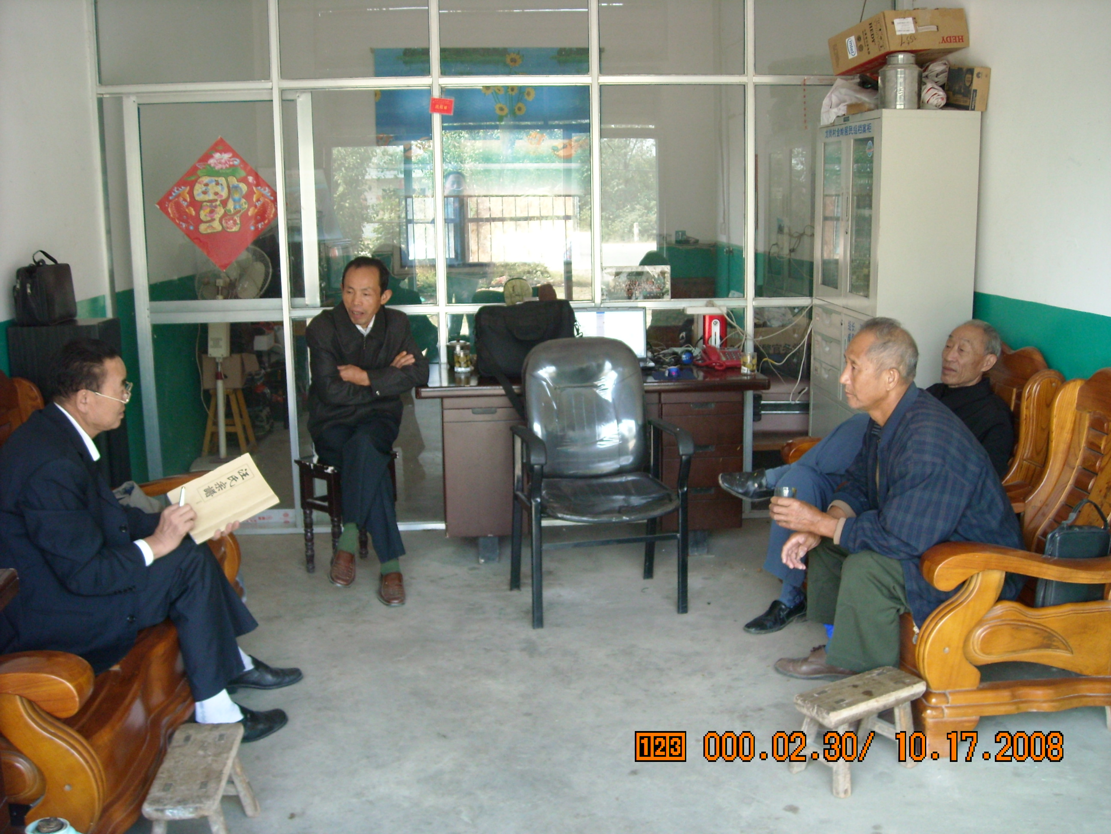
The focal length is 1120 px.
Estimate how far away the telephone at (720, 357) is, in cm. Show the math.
Edges: (695, 360), (740, 367)
Actual size across the view ≈ 20.0 cm
Size in pixels = √((740 − 695)² + (367 − 360)²) = 46 px
Depth = focal length × actual size ÷ size in pixels = 1120 × 20.0 ÷ 46 = 487.0 cm
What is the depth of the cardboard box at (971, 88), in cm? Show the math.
Edges: (945, 88), (989, 88)
Actual size across the view ≈ 16.7 cm
Size in pixels = 989 − 945 = 44 px
Depth = focal length × actual size ÷ size in pixels = 1120 × 16.7 ÷ 44 = 425.1 cm
